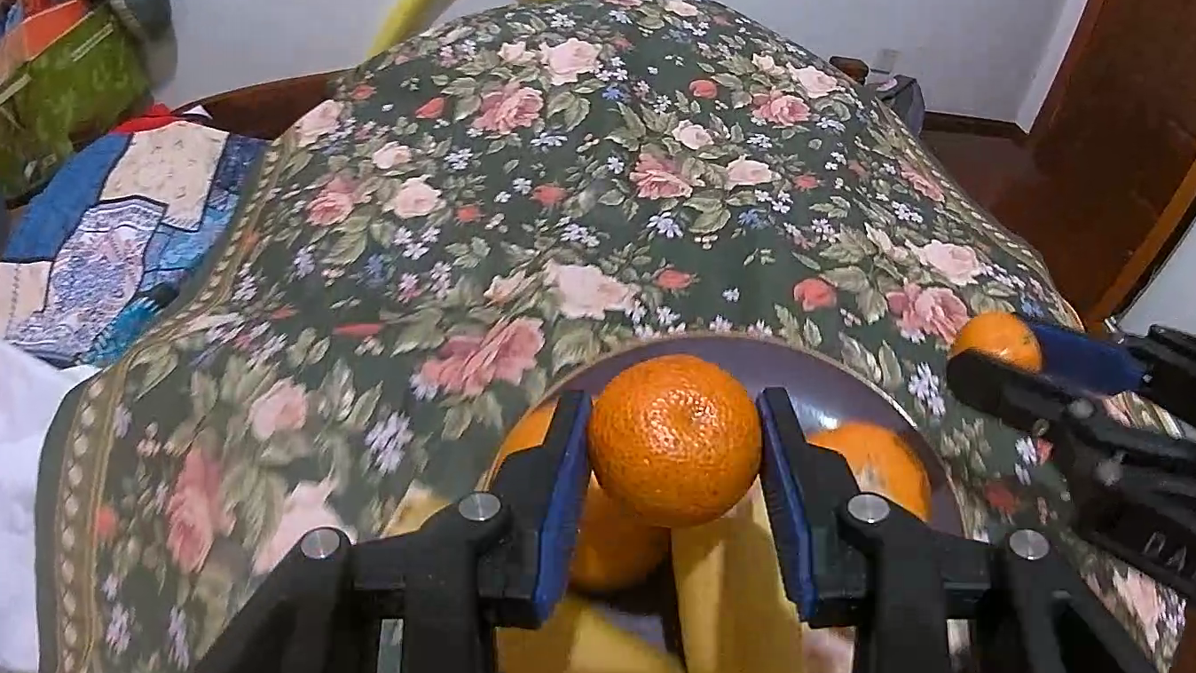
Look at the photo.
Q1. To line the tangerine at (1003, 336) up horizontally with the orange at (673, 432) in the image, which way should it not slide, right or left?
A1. right

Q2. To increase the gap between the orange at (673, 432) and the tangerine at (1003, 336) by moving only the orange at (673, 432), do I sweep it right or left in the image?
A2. left

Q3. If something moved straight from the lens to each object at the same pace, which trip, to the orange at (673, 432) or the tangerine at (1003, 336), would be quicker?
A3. the orange

